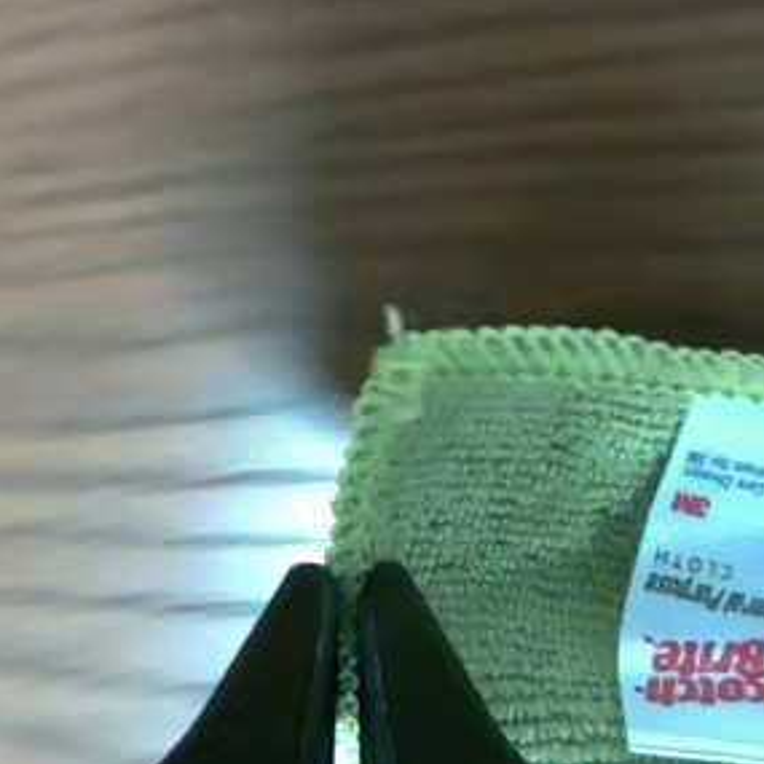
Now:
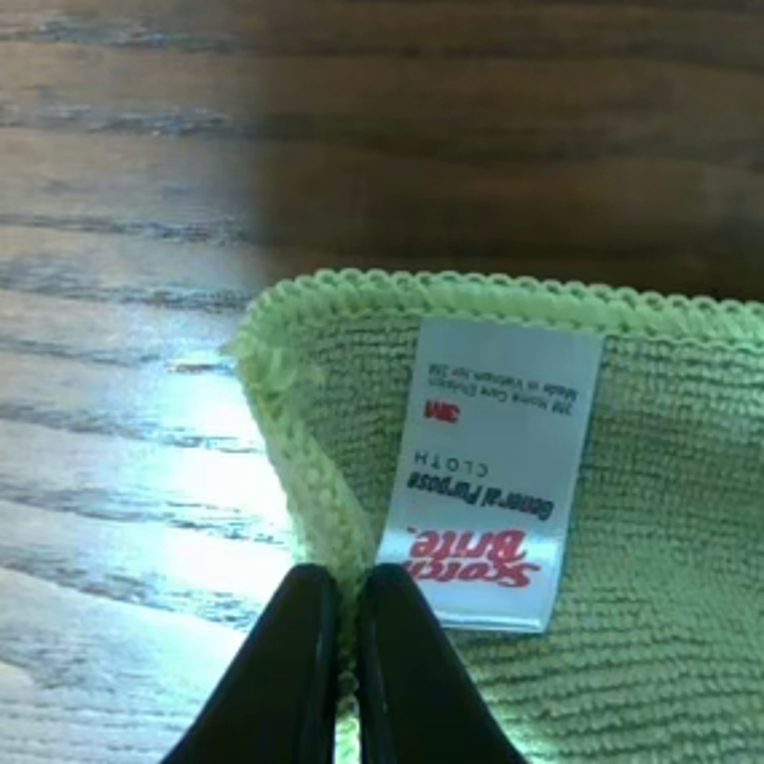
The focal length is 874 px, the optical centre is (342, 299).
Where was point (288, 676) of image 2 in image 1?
on the gripper
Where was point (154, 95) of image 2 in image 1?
out of view
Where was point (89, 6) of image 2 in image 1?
out of view
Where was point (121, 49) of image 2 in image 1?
out of view
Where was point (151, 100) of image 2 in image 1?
out of view
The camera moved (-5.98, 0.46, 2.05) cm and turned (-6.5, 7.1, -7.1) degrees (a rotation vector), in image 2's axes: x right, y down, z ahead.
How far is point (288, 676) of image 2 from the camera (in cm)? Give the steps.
Match in image 1: it moves with the camera, so can't triangulate
Depth by eye ≈ 6.8 cm
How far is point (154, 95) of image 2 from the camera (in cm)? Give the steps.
Match in image 1: out of view, so can't triangulate
Depth by eye ≈ 10.4 cm
